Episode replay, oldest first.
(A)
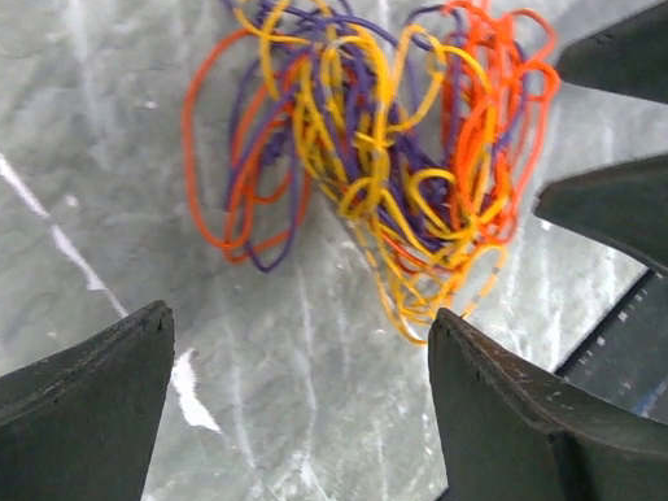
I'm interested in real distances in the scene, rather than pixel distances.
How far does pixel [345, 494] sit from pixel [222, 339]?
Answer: The distance is about 8.9 centimetres.
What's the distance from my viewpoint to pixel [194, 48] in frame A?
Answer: The camera is 17.0 centimetres from pixel [194, 48] in frame A.
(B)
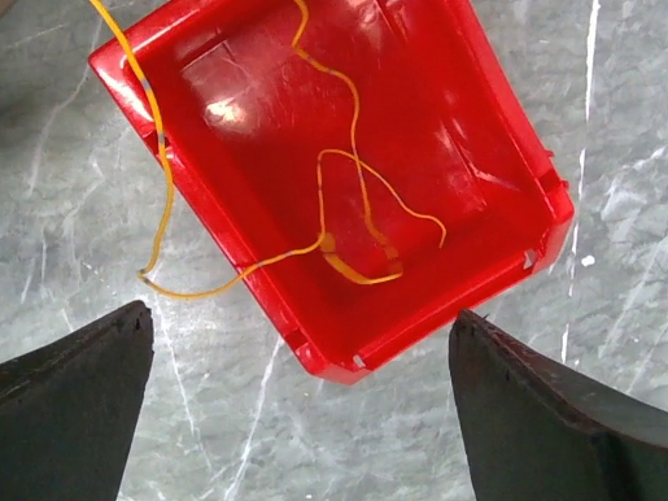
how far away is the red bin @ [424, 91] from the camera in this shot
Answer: 27.0 centimetres or so.
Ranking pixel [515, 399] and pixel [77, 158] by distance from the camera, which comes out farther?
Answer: Pixel [77, 158] is the farther one.
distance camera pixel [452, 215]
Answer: About 28.9 centimetres from the camera.
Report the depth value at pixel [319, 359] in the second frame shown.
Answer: About 22.4 centimetres.
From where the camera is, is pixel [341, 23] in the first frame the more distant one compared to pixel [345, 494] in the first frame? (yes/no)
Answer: no
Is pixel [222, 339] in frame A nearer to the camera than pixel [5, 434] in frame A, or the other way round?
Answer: It's pixel [5, 434] in frame A.
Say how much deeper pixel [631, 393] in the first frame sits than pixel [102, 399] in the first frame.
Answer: 21.8 centimetres.
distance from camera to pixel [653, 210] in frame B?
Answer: 30.4 centimetres, roughly.
